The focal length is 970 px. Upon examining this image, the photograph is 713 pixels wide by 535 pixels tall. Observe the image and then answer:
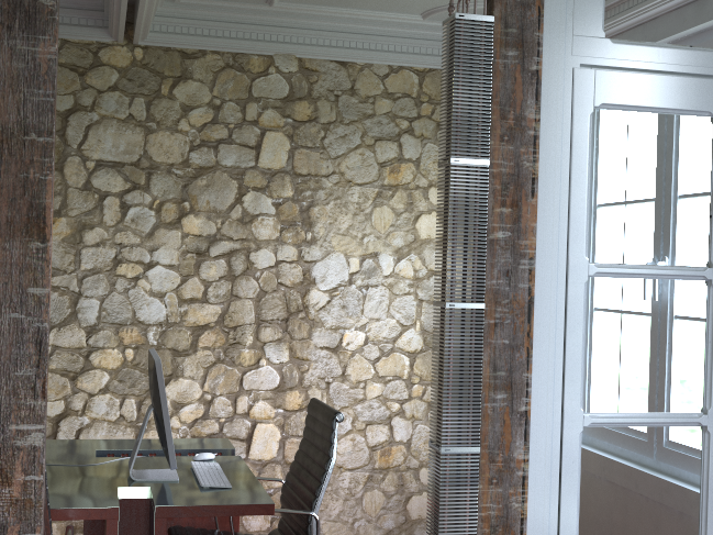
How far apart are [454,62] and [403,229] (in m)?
3.09

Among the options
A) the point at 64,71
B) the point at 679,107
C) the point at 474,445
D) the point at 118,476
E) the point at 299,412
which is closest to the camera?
the point at 474,445

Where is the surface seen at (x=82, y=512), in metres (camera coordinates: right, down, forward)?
(-0.93, 0.83, 3.27)

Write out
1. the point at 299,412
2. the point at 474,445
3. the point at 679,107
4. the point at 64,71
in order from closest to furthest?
1. the point at 474,445
2. the point at 679,107
3. the point at 64,71
4. the point at 299,412

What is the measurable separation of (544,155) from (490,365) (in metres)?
0.61

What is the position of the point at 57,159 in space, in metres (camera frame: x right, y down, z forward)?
(-1.63, -0.59, 5.26)

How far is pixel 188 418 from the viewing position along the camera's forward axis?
545 cm

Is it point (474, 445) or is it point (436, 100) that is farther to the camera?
point (436, 100)

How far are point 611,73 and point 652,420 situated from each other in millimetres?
1010

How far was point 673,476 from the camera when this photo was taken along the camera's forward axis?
2894 mm

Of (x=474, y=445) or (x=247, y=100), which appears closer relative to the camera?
(x=474, y=445)

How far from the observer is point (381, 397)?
5740 millimetres

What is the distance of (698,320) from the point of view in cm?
291

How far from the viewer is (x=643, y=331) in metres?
2.86

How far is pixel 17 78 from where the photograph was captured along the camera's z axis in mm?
2476

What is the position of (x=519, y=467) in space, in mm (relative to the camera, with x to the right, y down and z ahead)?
(455, 561, 2743)

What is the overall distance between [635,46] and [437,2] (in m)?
2.50

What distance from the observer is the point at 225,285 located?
216 inches

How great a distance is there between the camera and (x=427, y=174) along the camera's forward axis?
5.80 metres

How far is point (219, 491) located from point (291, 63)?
9.26 ft

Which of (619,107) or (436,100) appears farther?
(436,100)

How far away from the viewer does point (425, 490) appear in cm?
581

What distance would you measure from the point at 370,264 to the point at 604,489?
3.02 metres
